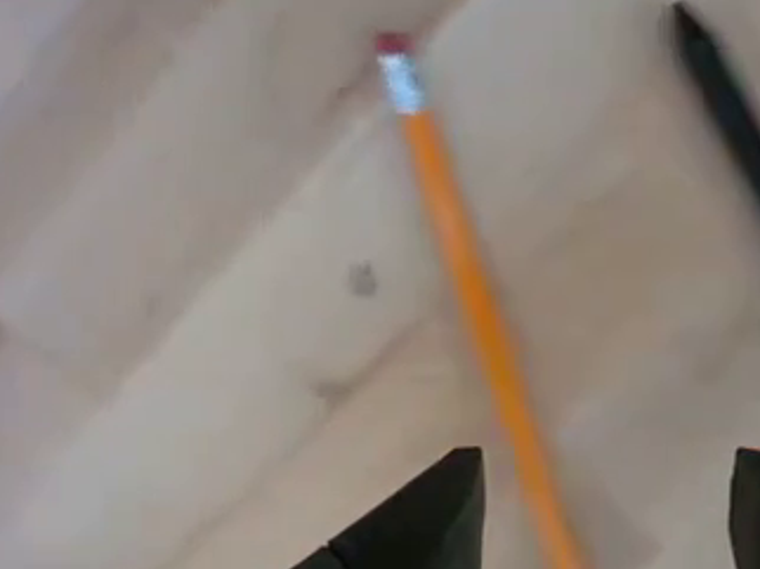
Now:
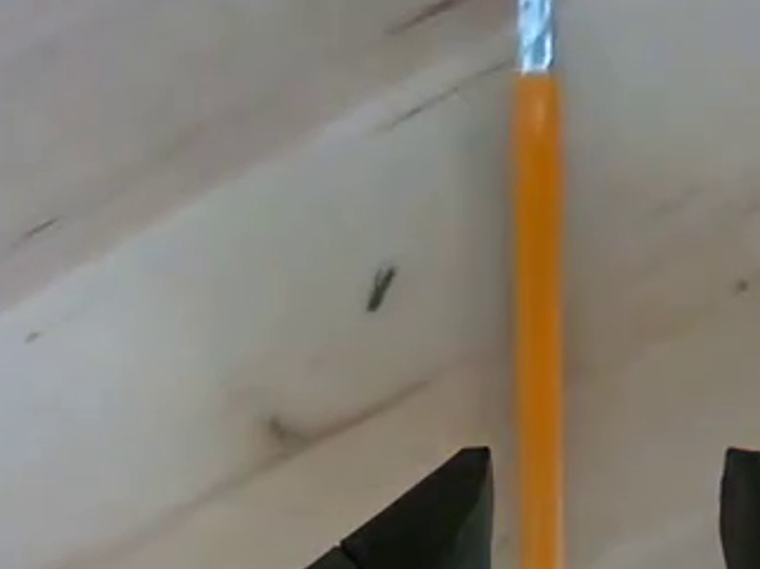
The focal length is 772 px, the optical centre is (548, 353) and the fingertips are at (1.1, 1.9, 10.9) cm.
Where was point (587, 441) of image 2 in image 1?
[525, 345]
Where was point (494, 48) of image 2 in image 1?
[384, 105]
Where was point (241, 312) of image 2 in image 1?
[281, 319]
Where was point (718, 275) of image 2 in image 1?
[580, 201]
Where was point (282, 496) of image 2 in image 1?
[343, 437]
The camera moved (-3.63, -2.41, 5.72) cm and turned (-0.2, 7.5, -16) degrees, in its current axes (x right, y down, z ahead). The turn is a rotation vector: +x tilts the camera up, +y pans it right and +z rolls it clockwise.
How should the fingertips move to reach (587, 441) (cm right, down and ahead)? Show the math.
Same point in image 1: (525, 345)
Lens distortion: small
With the camera's turn undone = (525, 345) rotated by (0.2, -7.5, 16) degrees = (428, 322)
Disparity in x = 428 - 587 = -159 px
Pixels from centre = 428 - 548 = -120 px
Depth = (focal length × move right - pixels from centre × move ahead) / disparity = (772 × (-3.63) - (-120) × 5.72) / (-159) = (-2802.36 - (-686.4)) / (-159) = -2115.96 / (-159) = 13.3 cm
Right of the camera = (x - centre x) × depth / focal length = (587 - 548) × 13.3 / 772 = 0.7 cm
Down from the camera = (y - centre y) × depth / focal length = (441 - 353) × 13.3 / 772 = 1.5 cm
Offset = (right, down, depth) - fingertips = (0.7, 1.5, 13.3) - (1.1, 1.9, 10.9) = (-0.4, -0.4, 2.4) cm
Is that point where the fingertips would close? no
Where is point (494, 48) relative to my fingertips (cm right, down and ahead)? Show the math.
Same point in image 1: (384, 105)
Lens distortion: small
With the camera's turn undone = (384, 105) rotated by (0.2, -7.5, 16) degrees = (355, 43)
Disparity in x = 355 - 494 = -139 px
Pixels from centre = 355 - 548 = -193 px
Depth = (focal length × move right - pixels from centre × move ahead) / disparity = (772 × (-3.63) - (-193) × 5.72) / (-139) = (-2802.36 - (-1103.96)) / (-139) = -1698.4 / (-139) = 12.2 cm
Right of the camera = (x - centre x) × depth / focal length = (494 - 548) × 12.2 / 772 = -0.9 cm
Down from the camera = (y - centre y) × depth / focal length = (48 - 353) × 12.2 / 772 = -4.8 cm
Offset = (right, down, depth) - fingertips = (-0.9, -4.8, 12.2) - (1.1, 1.9, 10.9) = (-2.0, -6.7, 1.3) cm
Is that point where the fingertips would close? no
